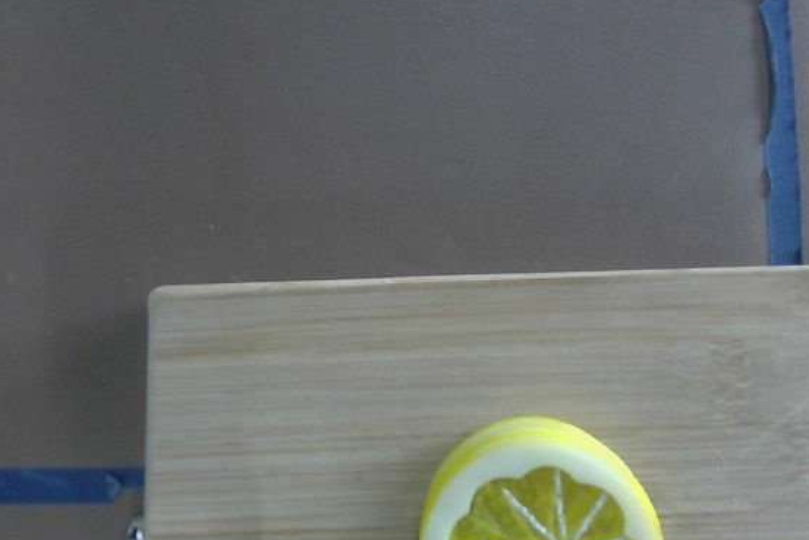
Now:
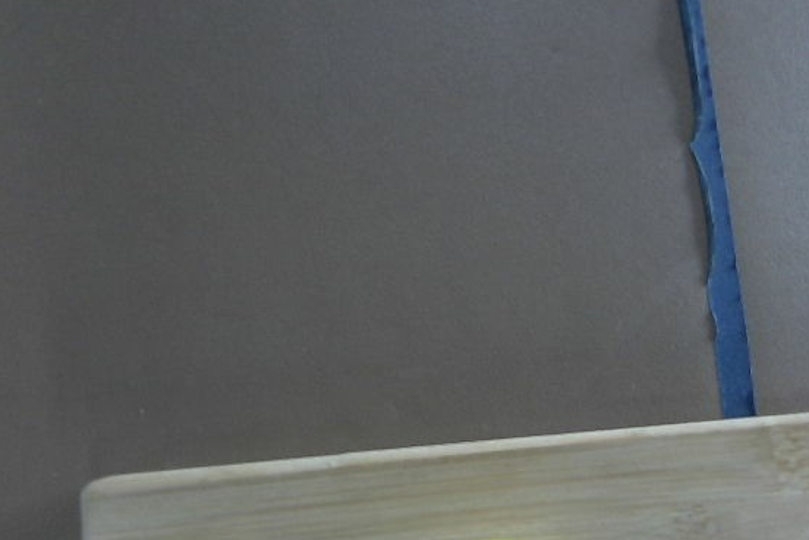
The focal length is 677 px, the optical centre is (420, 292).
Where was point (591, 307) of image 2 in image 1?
[645, 159]
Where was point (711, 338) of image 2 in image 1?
[762, 195]
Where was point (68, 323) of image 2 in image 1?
[142, 145]
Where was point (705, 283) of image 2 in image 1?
[763, 142]
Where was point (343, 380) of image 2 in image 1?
[399, 214]
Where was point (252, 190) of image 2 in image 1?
[321, 27]
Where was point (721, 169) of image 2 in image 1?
[787, 30]
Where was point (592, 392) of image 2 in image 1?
[640, 240]
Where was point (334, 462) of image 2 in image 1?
[389, 280]
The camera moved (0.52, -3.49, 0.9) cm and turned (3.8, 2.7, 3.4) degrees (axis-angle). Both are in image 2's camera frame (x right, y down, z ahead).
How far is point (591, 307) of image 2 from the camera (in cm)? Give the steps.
In image 1: (645, 159)
Lens distortion: small
Without the rotation = (645, 159) rotated by (-3.8, -2.7, -3.4) degrees = (601, 195)
Parallax in y = 195 − 307 = -112 px
Pixels from centre = 195 − 292 = -97 px
Depth = (focal length × move down − pixels from centre × move ahead) / parallax = (677 × (-3.49) − (-97) × 0.9) / (-112) = (-2362.73 − (-87.3)) / (-112) = -2275.43 / (-112) = 20.3 cm
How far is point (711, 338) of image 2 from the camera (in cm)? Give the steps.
In image 1: (762, 195)
Lens distortion: small
Without the rotation = (762, 195) rotated by (-3.8, -2.7, -3.4) degrees = (716, 224)
Parallax in y = 224 − 338 = -114 px
Pixels from centre = 224 − 292 = -68 px
Depth = (focal length × move down − pixels from centre × move ahead) / parallax = (677 × (-3.49) − (-68) × 0.9) / (-114) = (-2362.73 − (-61.2)) / (-114) = -2301.53 / (-114) = 20.2 cm
